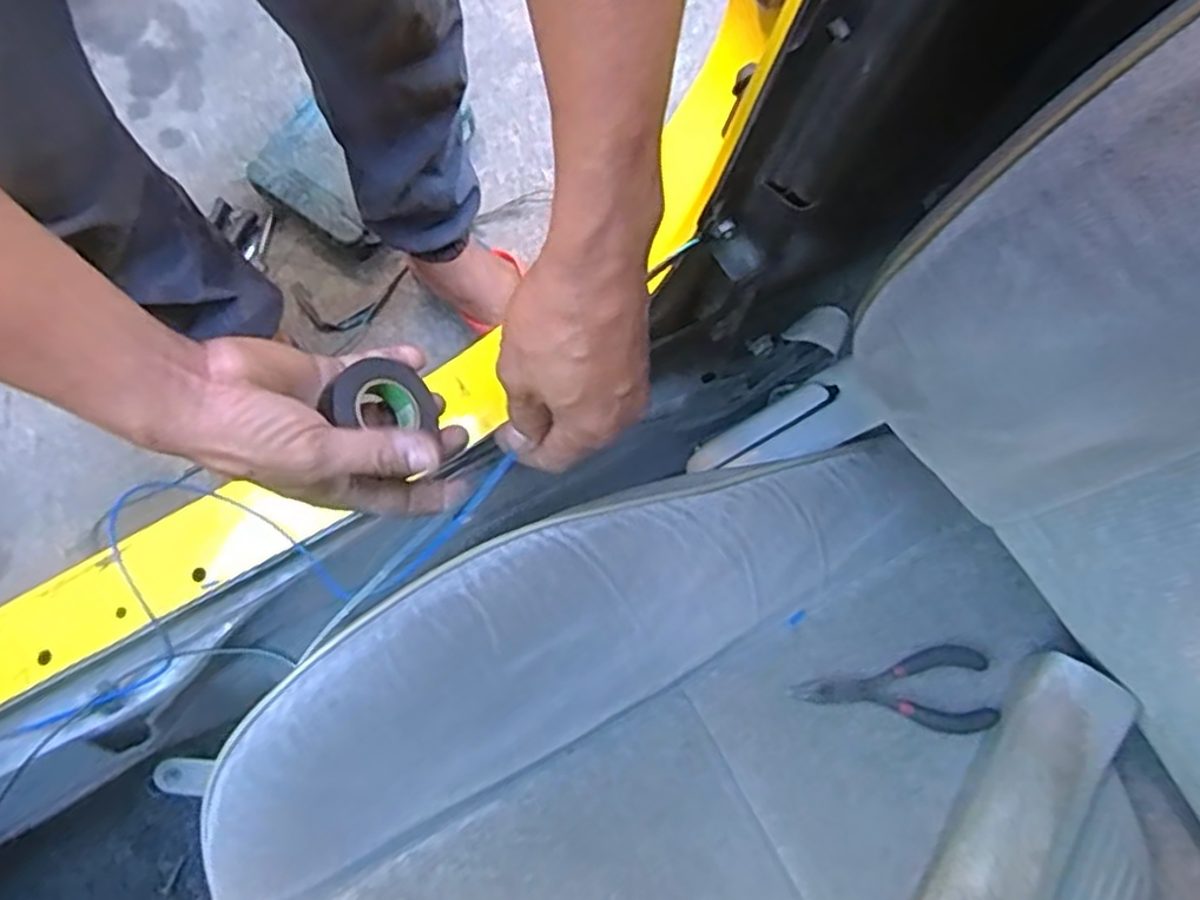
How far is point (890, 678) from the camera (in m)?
0.441
